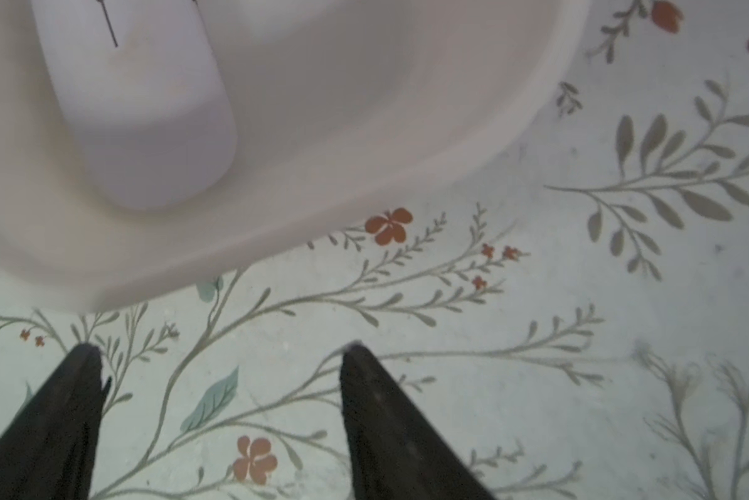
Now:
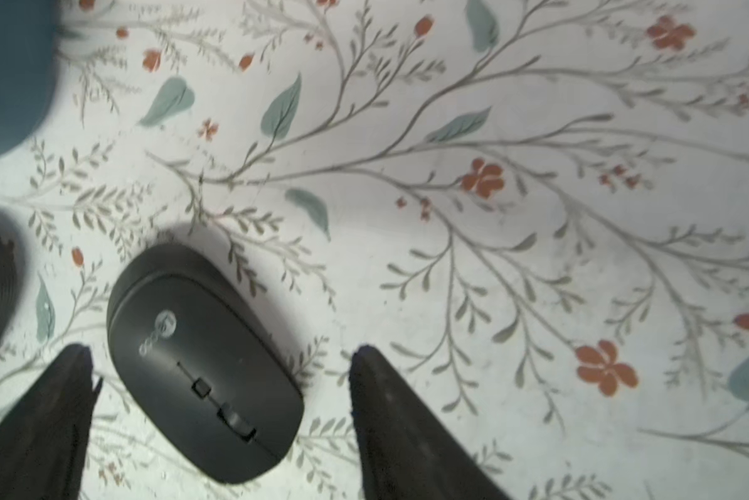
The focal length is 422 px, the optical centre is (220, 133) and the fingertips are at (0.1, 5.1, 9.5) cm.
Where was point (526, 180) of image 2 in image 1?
[298, 449]
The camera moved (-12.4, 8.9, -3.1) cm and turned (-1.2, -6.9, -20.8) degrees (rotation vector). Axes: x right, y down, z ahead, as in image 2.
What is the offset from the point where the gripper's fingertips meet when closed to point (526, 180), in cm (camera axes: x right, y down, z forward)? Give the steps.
Match in image 1: (298, 449)
Lens distortion: small
Corrected for the turn = (298, 449) rotated by (1.2, 6.9, 20.8) degrees = (232, 456)
Disparity in x = 232 - 526 = -294 px
Pixels from centre = 232 - 220 = 12 px
Depth = (focal length * move right - pixels from centre * move ahead) / disparity = (422 * (-12.4) - 12 * (-3.1)) / (-294) = (-5232.8 - (-37.2)) / (-294) = -5195.6 / (-294) = 17.7 cm
Right of the camera: about 12.9 cm
Down from the camera: about 1.8 cm
From the fingertips = (right, down, depth) - fingertips = (12.9, 1.8, 17.7) - (0.1, 5.1, 9.5) = (12.8, -3.3, 8.2) cm
Between the fingers? no
